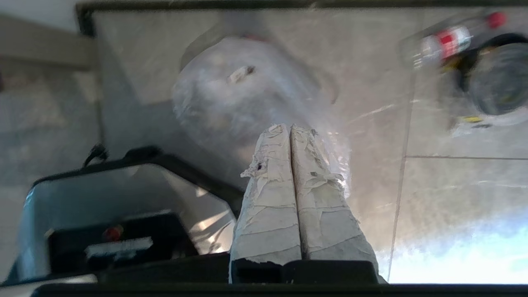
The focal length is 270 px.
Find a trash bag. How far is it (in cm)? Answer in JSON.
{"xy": [246, 90], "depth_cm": 67.1}
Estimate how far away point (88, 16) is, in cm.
64.7
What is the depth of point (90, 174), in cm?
47.6
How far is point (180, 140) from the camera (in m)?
0.72
